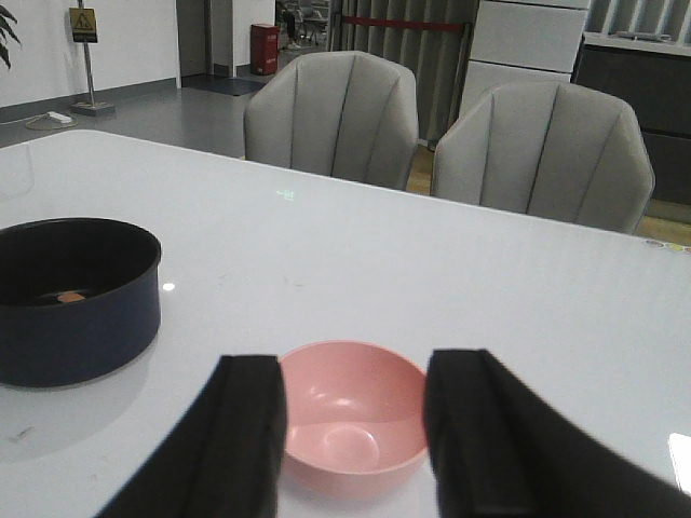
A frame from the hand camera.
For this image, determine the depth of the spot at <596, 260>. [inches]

Around 30.3 inches

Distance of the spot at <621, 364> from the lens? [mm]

Around 553 millimetres

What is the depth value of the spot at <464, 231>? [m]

Around 0.827 metres

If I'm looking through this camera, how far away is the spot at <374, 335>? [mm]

Around 561 millimetres

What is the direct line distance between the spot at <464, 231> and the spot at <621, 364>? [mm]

Around 325 millimetres

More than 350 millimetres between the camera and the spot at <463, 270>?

Yes

